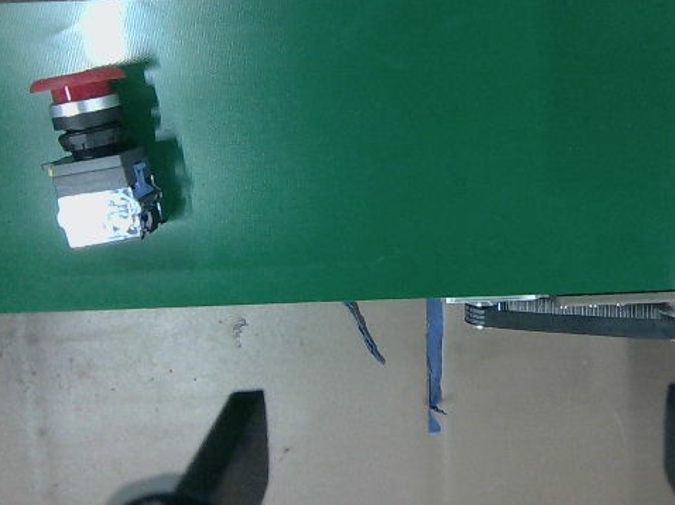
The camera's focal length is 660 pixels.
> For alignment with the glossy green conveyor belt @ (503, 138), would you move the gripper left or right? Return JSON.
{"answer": "right"}
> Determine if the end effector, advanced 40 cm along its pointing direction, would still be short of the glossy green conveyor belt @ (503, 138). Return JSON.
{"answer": false}
